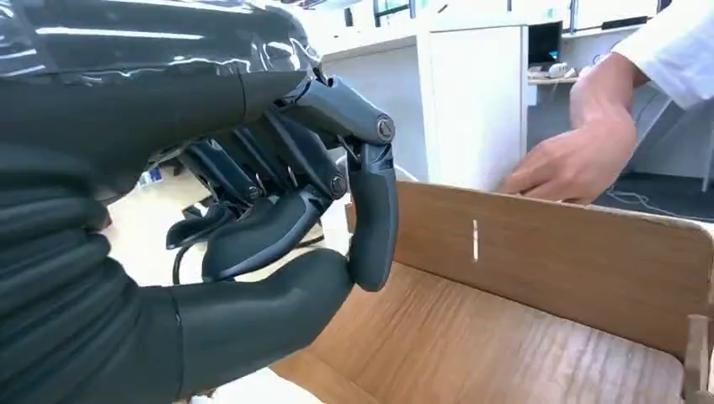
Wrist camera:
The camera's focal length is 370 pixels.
- the spot at pixel <166, 266> camera depth: 48.3 cm.
- the spot at pixel <367, 34> z-depth: 42.6 cm.
- depth reading for the spot at pixel <161, 220>: 66.0 cm.
- the spot at pixel <367, 34> to the spot at pixel <166, 266> dist: 39.0 cm.
